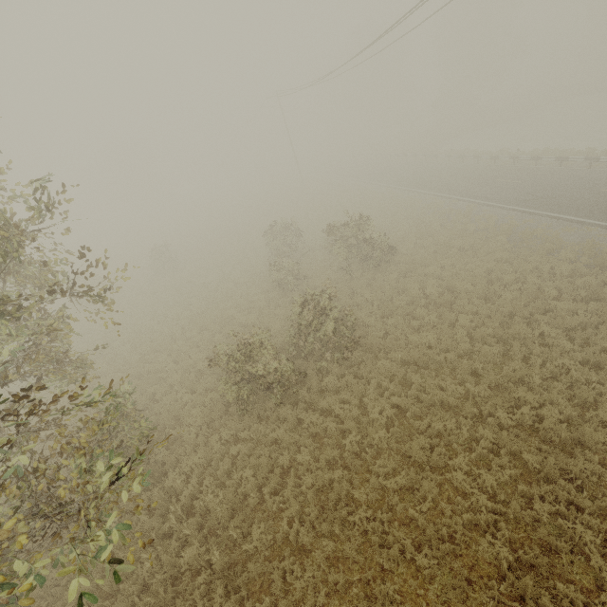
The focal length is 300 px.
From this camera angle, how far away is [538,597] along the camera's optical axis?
18.7ft

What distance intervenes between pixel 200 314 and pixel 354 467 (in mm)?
14561

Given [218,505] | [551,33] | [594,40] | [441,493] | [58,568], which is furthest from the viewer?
[551,33]

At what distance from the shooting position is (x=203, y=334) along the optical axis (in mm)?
17469

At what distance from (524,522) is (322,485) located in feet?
15.8

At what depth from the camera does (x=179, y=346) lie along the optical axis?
57.3 ft

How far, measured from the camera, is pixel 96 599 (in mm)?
2715

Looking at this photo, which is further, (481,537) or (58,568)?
(58,568)

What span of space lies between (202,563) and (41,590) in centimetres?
474

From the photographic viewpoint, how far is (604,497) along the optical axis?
6547 millimetres

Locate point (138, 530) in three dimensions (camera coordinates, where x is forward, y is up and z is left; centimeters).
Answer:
(895, -670, 485)

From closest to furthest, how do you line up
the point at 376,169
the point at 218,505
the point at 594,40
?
the point at 218,505
the point at 376,169
the point at 594,40

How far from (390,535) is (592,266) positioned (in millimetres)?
13411

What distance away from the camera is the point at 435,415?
9.55 metres

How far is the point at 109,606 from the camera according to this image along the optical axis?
774 centimetres

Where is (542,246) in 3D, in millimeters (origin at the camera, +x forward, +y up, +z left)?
(15133, 2861, -11893)

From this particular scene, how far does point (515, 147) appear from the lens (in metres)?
33.1

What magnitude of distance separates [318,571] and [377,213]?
77.1 ft

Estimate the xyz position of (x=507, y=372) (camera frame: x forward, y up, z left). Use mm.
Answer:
(9609, -2177, -6471)

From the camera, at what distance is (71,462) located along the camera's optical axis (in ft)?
14.9

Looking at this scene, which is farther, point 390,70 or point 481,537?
point 390,70
